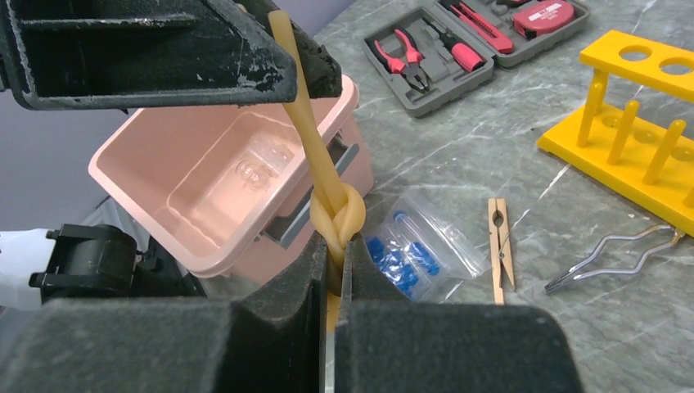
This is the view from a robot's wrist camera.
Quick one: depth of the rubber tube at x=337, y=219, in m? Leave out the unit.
0.134
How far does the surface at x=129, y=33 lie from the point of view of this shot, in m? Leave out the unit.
0.108
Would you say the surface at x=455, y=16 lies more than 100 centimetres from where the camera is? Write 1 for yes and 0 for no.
0
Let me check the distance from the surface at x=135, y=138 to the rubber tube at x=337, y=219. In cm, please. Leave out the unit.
41.6
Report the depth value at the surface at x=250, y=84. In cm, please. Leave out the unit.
10.6
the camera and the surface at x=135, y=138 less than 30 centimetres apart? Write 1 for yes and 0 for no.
0
